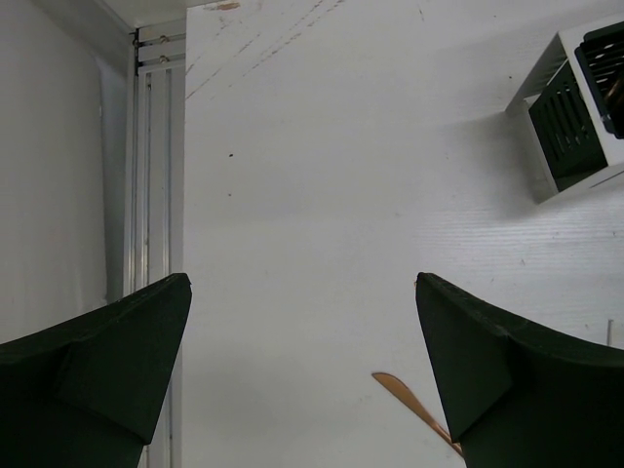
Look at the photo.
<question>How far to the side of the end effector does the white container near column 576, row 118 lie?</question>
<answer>Just about 21.3 centimeters right.</answer>
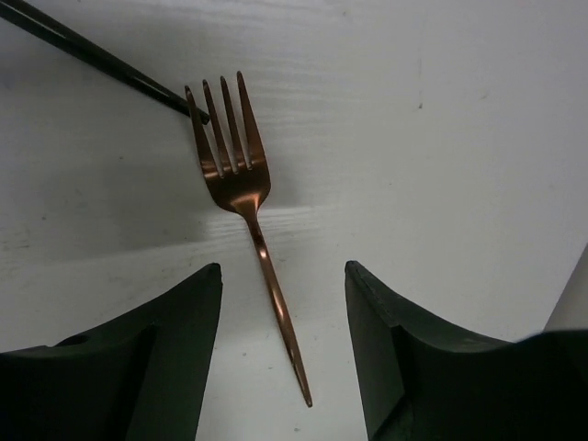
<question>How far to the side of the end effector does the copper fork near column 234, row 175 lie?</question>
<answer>Just about 2.0 centimeters left.</answer>
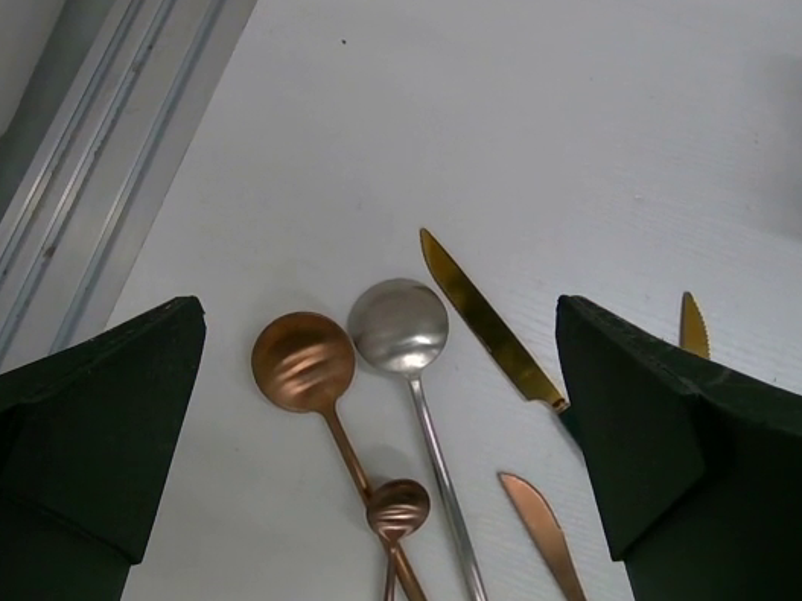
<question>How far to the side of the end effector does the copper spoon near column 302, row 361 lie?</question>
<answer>Just about 3.9 centimeters left.</answer>
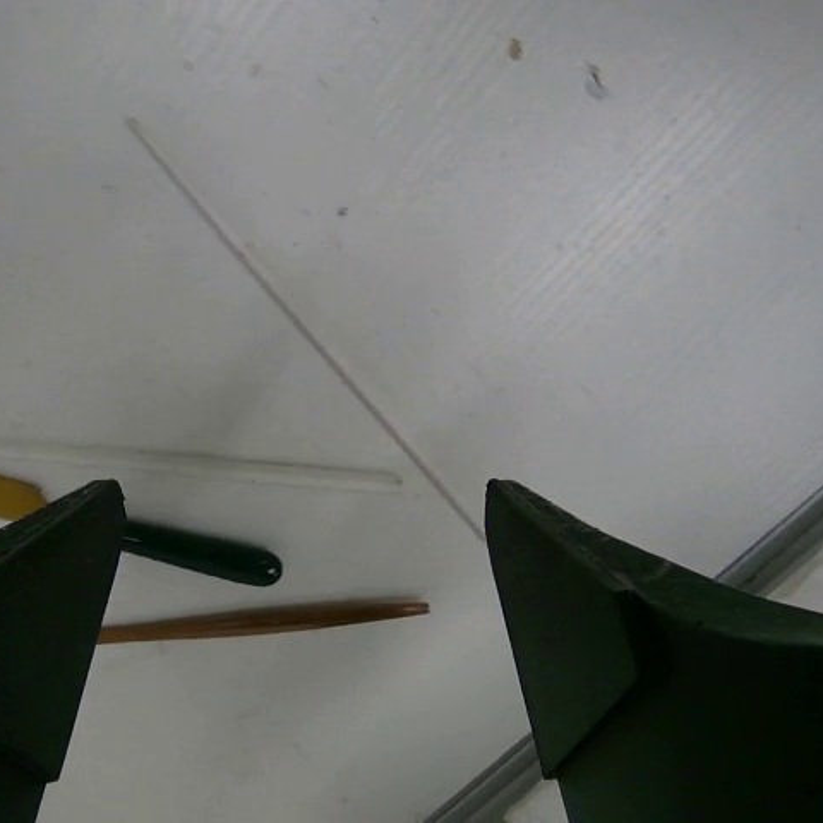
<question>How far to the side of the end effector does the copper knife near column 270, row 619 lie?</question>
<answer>Just about 1.7 centimeters left.</answer>
